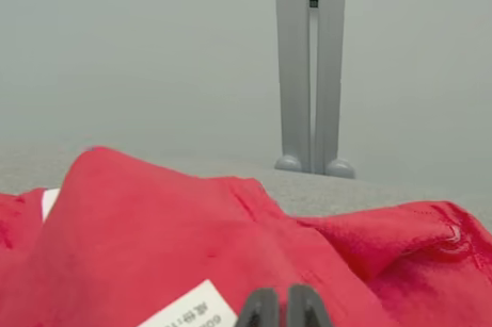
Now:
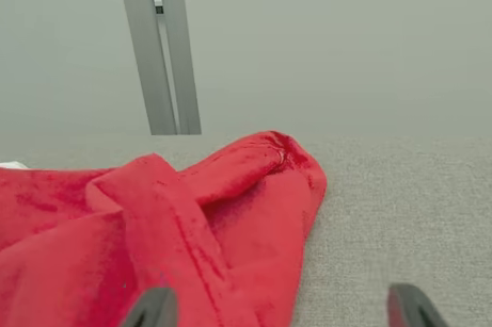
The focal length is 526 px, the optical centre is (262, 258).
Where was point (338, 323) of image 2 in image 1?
out of view
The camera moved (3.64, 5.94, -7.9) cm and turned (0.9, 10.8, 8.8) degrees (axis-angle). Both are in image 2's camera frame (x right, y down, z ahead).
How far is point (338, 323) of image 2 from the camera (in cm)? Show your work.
Match in image 1: out of view, so can't triangulate
Depth ≈ 24.9 cm
